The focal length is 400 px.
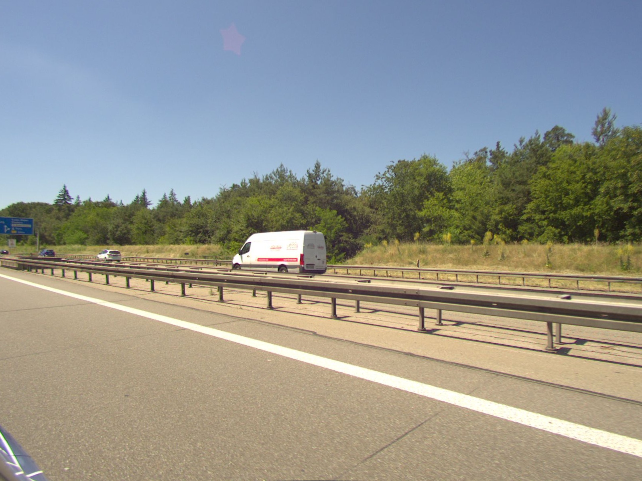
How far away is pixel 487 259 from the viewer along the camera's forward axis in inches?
1097

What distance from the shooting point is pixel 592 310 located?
5.05 meters

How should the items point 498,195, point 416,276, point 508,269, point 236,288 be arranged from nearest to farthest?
point 236,288
point 508,269
point 416,276
point 498,195

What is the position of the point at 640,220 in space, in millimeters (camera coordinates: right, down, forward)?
(29210, -1823, 36713)

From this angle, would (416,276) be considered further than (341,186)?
No

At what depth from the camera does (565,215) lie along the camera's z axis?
110ft

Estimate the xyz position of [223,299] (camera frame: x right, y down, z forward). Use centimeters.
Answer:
(-292, 171, 1199)

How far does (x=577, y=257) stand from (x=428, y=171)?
25.5 m

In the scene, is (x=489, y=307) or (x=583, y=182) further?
(x=583, y=182)

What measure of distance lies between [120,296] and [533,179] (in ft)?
128

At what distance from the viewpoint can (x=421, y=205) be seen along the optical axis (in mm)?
49495

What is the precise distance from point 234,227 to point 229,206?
431 inches

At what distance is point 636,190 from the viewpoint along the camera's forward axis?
3143cm

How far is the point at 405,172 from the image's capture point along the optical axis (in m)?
49.5

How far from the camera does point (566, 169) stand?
3753 centimetres

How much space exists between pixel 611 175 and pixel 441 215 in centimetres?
1504

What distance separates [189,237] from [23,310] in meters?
62.1

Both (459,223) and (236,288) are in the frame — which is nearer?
(236,288)

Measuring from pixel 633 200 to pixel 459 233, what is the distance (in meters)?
14.0

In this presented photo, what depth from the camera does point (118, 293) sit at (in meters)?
14.2

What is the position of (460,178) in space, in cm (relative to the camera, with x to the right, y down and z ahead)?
(1673, -715, 4786)

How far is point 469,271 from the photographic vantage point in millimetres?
27633

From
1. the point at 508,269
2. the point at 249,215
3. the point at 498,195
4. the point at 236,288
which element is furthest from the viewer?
the point at 249,215
